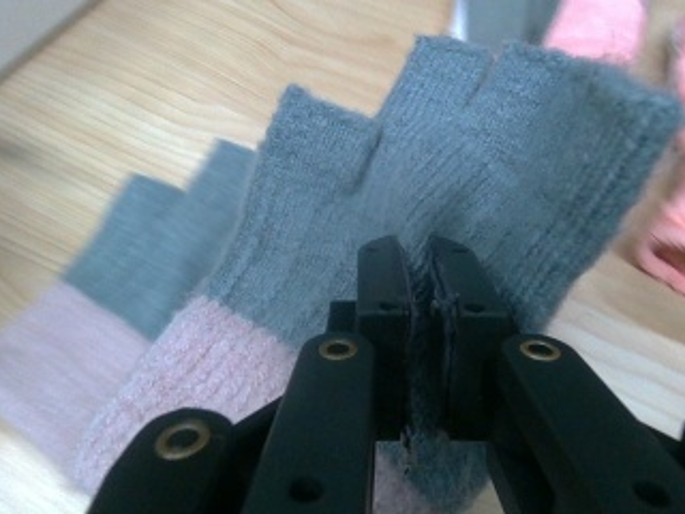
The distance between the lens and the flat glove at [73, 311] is 21.5 centimetres.
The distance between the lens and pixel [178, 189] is 23.7 centimetres.
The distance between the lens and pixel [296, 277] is 15.7 centimetres.
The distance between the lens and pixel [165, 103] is 27.4 centimetres.
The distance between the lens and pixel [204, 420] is 6.0 centimetres.
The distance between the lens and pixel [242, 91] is 27.5 centimetres.
